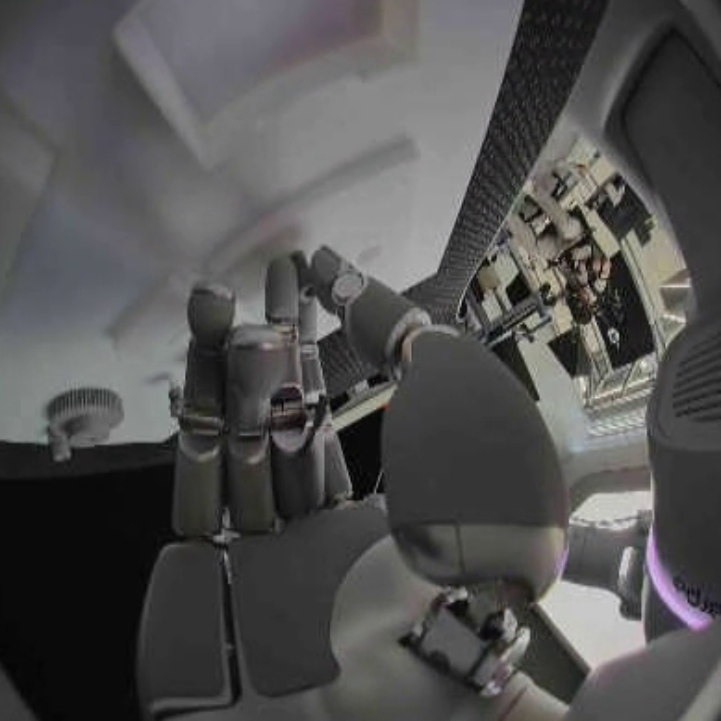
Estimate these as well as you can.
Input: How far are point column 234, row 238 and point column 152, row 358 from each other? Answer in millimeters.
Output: 97 mm
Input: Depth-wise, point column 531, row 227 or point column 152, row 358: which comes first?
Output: point column 152, row 358
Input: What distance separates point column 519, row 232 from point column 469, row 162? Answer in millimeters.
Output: 2600 mm
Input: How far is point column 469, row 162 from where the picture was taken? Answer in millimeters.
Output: 134 mm
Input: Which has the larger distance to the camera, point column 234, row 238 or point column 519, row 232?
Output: point column 519, row 232
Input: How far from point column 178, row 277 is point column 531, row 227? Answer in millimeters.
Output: 2863 mm
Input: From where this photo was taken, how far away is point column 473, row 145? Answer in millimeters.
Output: 122 mm
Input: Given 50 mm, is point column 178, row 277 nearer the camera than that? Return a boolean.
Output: false
